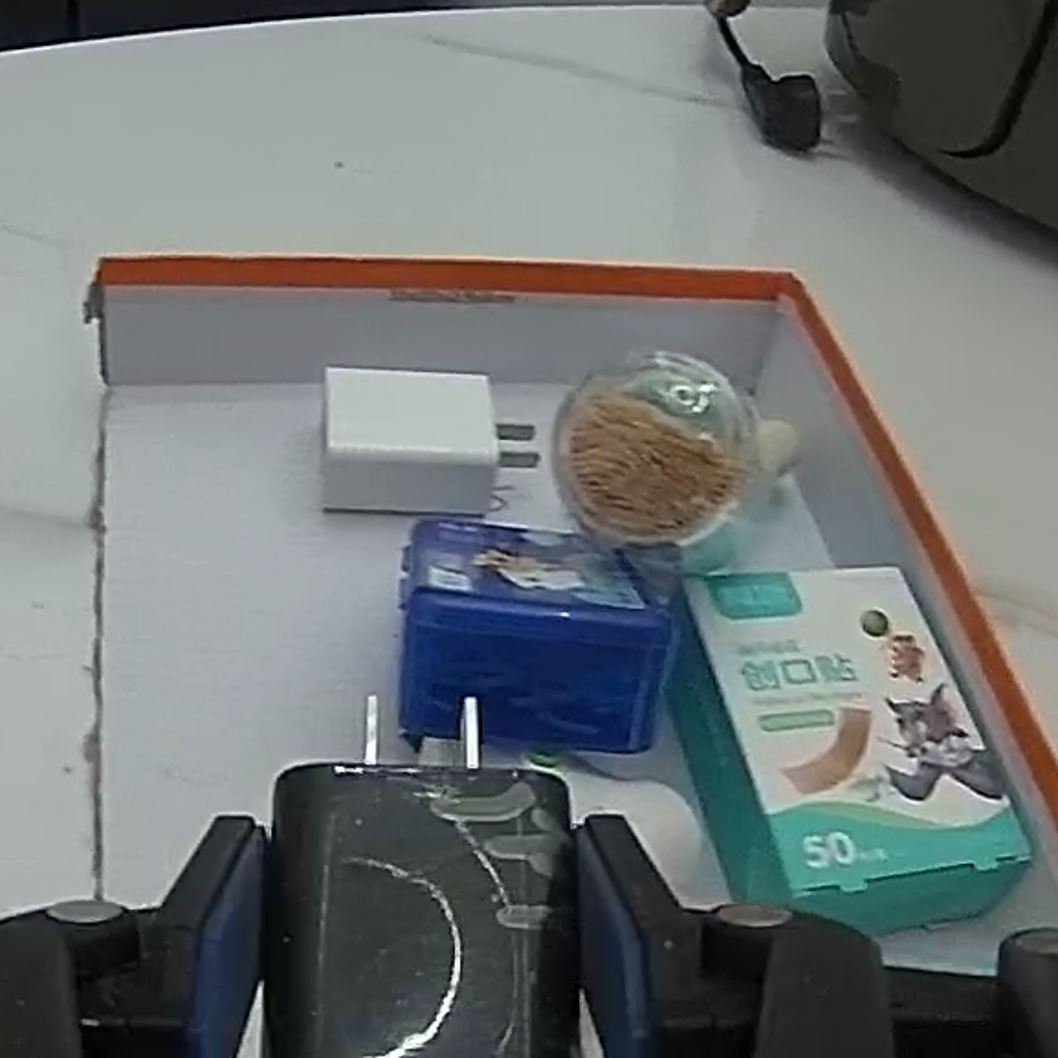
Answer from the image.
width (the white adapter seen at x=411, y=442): 48 mm
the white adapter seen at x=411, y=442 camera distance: 380 mm
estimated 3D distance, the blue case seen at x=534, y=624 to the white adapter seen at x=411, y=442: 109 mm
